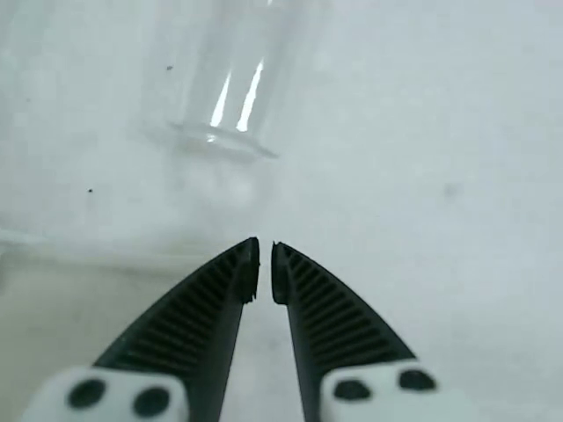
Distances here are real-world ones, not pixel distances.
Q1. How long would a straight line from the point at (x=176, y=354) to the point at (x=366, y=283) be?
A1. approx 9.7 centimetres

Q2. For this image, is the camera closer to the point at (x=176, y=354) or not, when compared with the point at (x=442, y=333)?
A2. yep

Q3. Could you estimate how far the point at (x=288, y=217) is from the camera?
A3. It's 16.2 centimetres away.

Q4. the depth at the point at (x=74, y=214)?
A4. 15.2 centimetres, roughly.

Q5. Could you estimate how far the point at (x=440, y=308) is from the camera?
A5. The depth is 16.9 centimetres.

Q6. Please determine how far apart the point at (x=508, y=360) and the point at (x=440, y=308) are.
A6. Approximately 4.1 centimetres.

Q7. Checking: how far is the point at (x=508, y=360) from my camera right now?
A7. It's about 17.5 centimetres away.

